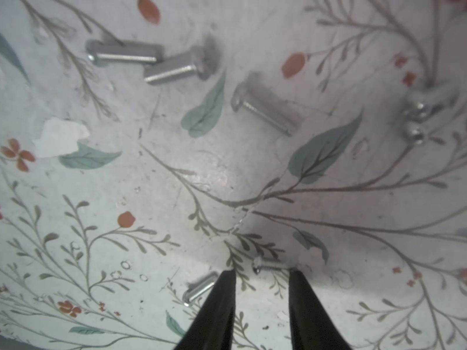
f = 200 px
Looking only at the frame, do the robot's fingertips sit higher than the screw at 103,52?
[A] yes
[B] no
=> B
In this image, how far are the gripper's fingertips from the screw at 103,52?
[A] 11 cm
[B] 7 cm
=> A
